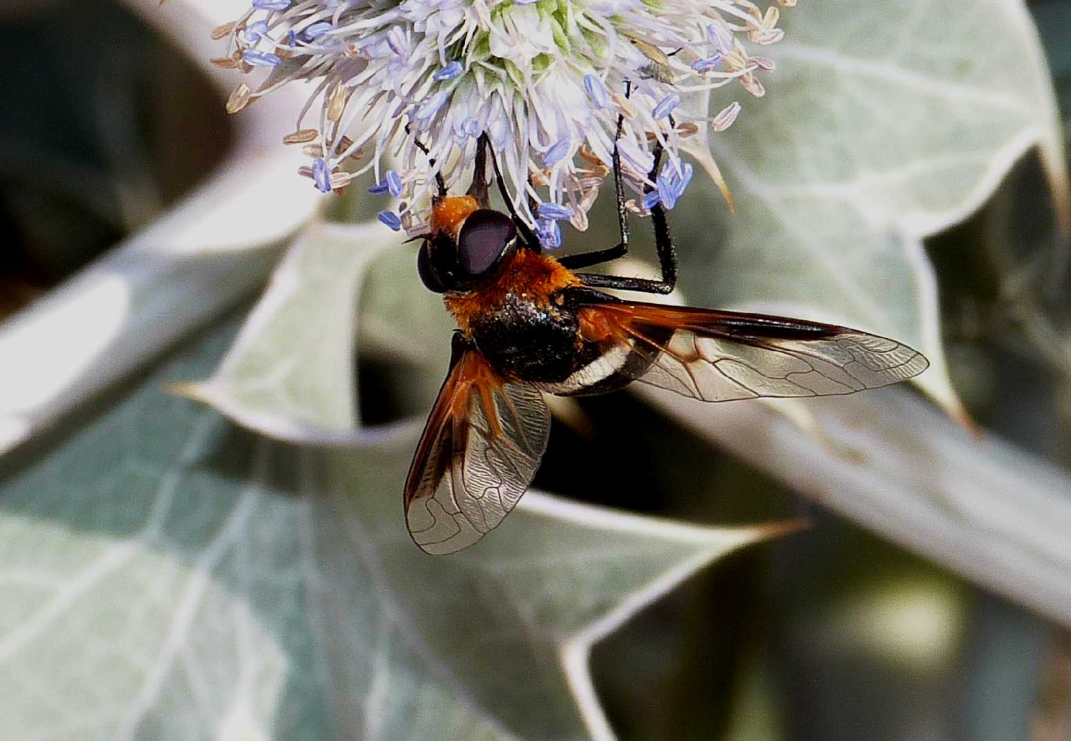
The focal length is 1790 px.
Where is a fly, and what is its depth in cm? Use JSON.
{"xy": [584, 354], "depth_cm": 6.9}
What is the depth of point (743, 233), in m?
0.069
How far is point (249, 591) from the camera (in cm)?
7.4
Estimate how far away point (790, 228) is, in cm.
6.8
